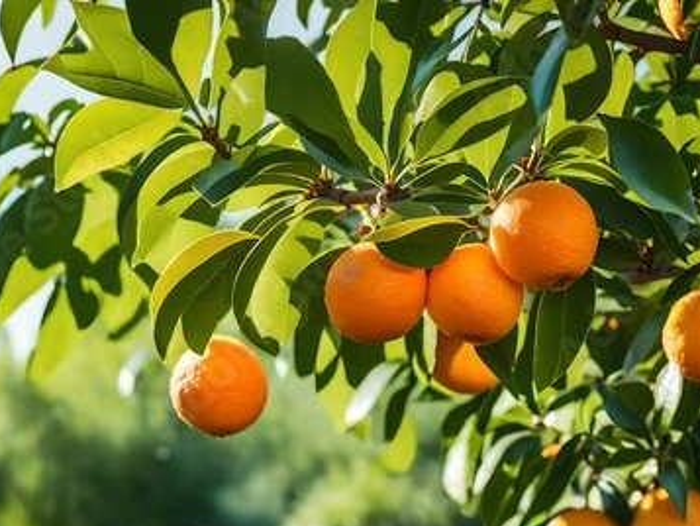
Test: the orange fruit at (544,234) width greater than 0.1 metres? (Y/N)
N
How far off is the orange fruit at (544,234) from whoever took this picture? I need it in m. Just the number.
1.23
